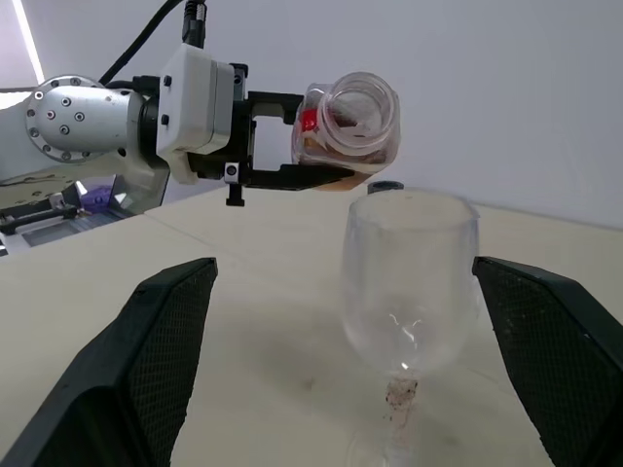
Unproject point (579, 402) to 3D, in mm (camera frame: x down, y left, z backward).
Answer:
(29, -47, -64)

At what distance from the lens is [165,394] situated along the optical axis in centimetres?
6.9

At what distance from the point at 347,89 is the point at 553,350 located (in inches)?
6.72

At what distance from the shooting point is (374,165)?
0.223 m

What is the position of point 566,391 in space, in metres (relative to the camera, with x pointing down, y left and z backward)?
(0.028, -0.047, -0.067)

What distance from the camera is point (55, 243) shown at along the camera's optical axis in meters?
0.652

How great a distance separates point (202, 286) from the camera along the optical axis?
93mm

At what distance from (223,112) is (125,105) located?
3.21 inches

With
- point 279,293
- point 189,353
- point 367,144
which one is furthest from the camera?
point 279,293

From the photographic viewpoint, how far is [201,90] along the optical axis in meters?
0.194

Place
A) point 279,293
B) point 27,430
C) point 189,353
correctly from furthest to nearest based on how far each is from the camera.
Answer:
point 279,293, point 189,353, point 27,430

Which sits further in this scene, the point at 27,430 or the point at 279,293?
the point at 279,293

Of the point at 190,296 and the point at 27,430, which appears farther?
the point at 190,296

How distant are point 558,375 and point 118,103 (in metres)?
0.263

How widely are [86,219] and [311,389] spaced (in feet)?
2.785

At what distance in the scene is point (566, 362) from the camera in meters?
0.067

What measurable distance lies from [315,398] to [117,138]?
0.796 feet

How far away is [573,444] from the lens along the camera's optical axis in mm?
65

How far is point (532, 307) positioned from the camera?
0.077 m

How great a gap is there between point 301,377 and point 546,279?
0.931 ft

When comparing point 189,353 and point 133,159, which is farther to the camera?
point 133,159

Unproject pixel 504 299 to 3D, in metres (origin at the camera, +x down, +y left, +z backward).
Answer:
(0.015, -0.047, -0.089)

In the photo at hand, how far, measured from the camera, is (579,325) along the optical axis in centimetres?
6.5
